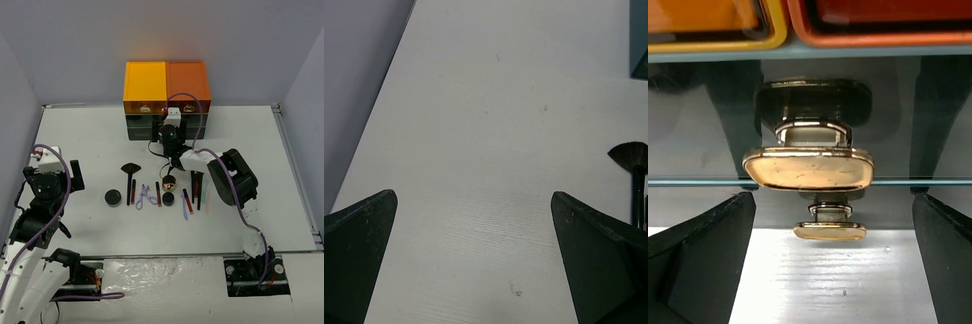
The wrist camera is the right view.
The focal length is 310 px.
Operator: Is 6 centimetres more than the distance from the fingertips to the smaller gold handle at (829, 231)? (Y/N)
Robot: Y
